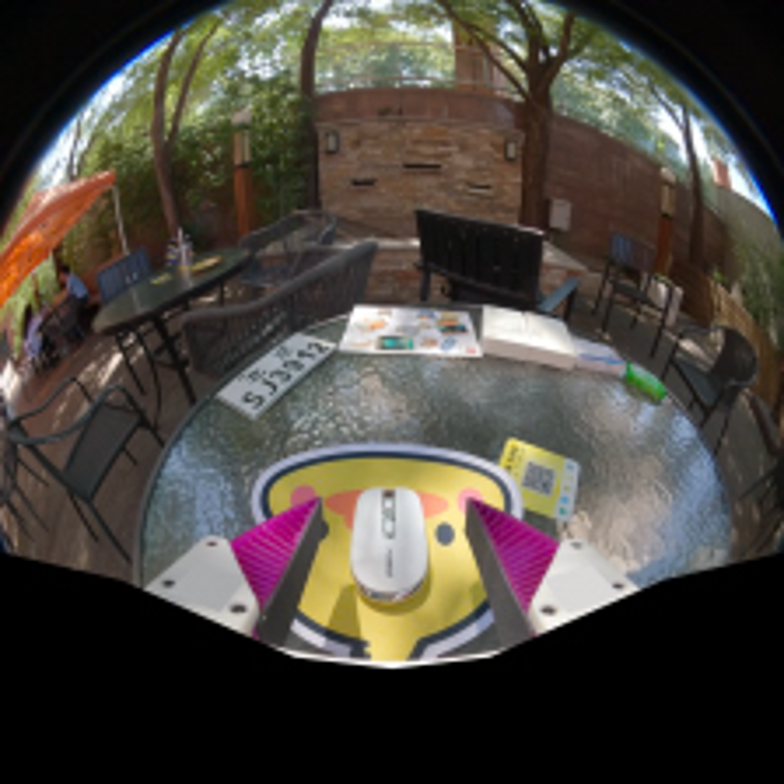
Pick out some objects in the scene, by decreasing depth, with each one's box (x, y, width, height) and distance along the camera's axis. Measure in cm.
1. black metal chair: [238, 210, 98, 84], 196.3 cm
2. black metal chair: [416, 210, 162, 112], 90.2 cm
3. gray wicker chair: [182, 242, 196, 136], 74.1 cm
4. colorful printed sheet: [340, 304, 143, 53], 48.7 cm
5. white box: [480, 304, 98, 67], 44.3 cm
6. green plastic object: [623, 364, 45, 38], 37.5 cm
7. yellow QR code card: [500, 438, 81, 84], 26.8 cm
8. white computer mouse: [350, 486, 77, 116], 19.4 cm
9. yellow mouse pad: [252, 444, 270, 218], 17.9 cm

